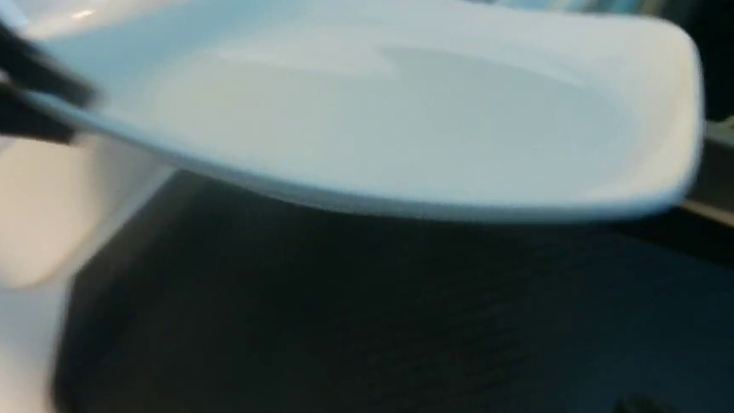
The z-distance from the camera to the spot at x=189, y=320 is forty-nine centimetres.
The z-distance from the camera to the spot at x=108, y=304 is forty-nine centimetres.
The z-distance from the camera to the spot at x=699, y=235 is forty-nine centimetres.
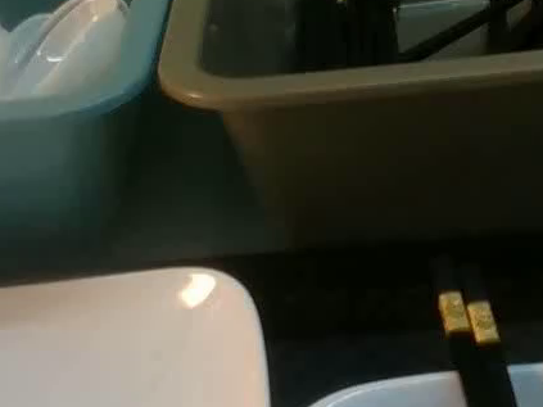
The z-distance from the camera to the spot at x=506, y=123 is thirty-nine centimetres.
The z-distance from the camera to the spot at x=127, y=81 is forty centimetres.
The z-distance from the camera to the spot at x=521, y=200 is forty-one centimetres.
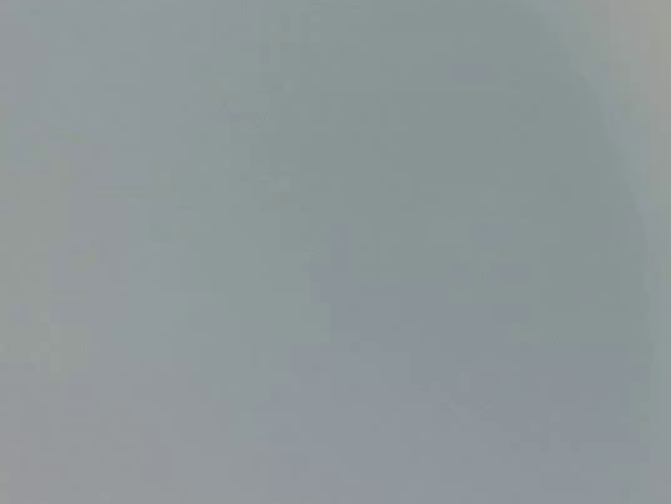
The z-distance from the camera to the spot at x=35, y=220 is twenty-four centimetres.
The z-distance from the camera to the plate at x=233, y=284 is twenty-two centimetres.
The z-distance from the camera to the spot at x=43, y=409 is twenty-four centimetres.
